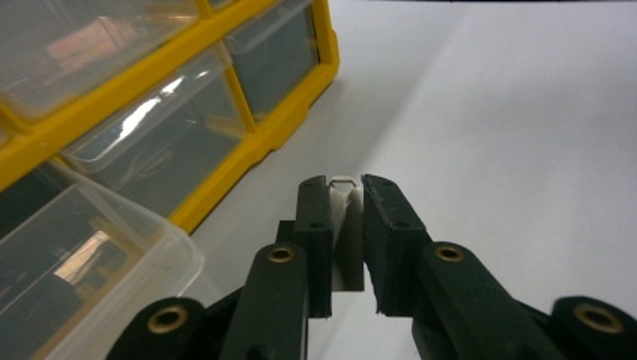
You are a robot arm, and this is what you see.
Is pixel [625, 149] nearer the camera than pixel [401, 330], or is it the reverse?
pixel [401, 330]
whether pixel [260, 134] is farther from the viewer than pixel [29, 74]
Yep
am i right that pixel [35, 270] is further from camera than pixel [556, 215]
Nope
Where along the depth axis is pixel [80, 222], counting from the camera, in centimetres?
17.3
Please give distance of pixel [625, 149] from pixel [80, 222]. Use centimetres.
35.6
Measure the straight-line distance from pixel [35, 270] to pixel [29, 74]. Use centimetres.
9.5
